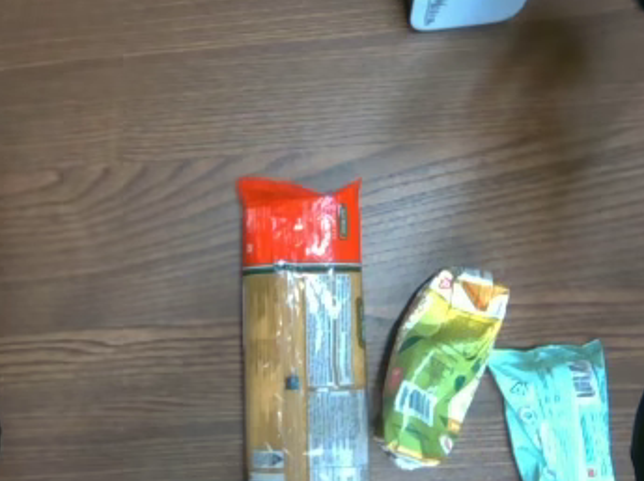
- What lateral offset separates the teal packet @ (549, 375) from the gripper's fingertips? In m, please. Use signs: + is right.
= +0.169
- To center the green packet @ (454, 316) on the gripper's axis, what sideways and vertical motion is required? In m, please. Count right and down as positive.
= [+0.100, +0.178]
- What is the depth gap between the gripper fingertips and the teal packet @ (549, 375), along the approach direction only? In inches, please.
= 9.8
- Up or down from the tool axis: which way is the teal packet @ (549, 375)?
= down
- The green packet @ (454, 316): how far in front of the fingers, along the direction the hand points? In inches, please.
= 10.2
